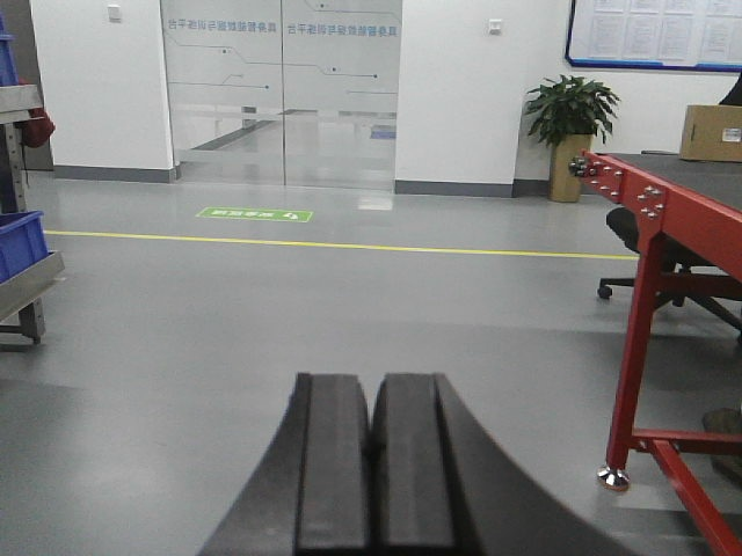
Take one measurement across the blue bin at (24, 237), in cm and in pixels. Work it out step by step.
Real size ≈ 17.2 cm
Opposite edges: (24, 213), (24, 269)
Apparent size = 269 - 213 = 56 px
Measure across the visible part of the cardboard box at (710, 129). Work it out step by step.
Real size ≈ 15.0 cm
Opposite edges: (710, 105), (710, 160)
Apparent size = 160 - 105 = 55 px
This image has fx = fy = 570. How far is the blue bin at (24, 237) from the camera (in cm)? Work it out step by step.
Distance from the camera = focal length × real size / apparent size = 570 × 17.2 / 56 = 175.1 cm
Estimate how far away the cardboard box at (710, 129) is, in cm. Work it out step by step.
Distance from the camera = focal length × real size / apparent size = 570 × 15.0 / 55 = 155.5 cm
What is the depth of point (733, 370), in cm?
203.5
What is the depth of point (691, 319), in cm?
243.7
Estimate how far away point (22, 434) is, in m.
1.589
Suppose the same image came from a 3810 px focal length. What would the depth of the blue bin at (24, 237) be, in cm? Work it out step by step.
Distance from the camera = focal length × real size / apparent size = 3810 × 17.2 / 56 = 1170.2 cm
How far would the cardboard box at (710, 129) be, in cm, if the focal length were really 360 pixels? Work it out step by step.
Distance from the camera = focal length × real size / apparent size = 360 × 15.0 / 55 = 98.2 cm
